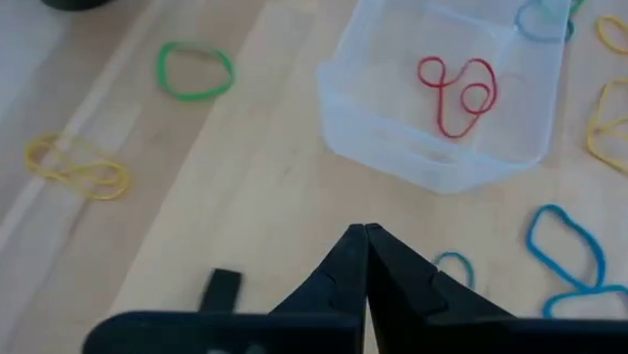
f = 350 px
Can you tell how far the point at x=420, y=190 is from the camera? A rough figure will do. The camera is 27cm from the point at x=420, y=190.
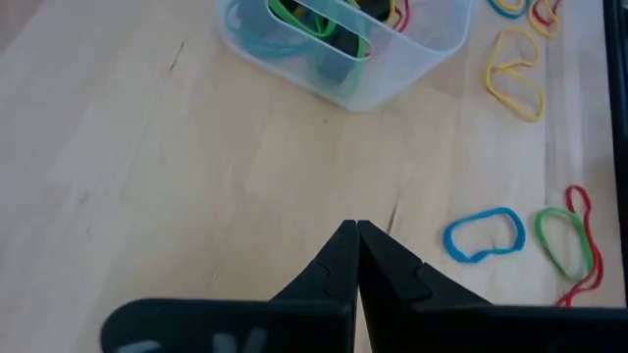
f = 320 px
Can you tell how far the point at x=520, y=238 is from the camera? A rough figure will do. The camera is 24cm from the point at x=520, y=238.
